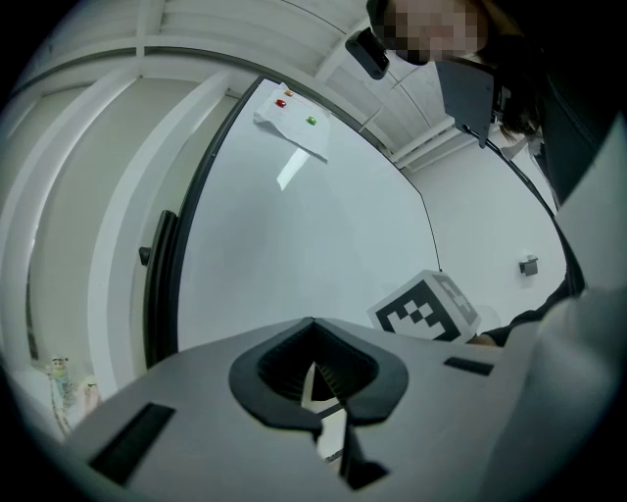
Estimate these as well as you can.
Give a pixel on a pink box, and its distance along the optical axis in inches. I don't see the pink box anywhere in the frame.
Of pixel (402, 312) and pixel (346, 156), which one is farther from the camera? Pixel (346, 156) is the more distant one.
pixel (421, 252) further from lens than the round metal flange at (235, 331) There isn't a round metal flange in this view.
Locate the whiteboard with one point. (314, 235)
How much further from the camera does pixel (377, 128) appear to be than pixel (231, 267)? 46.0 inches, approximately.
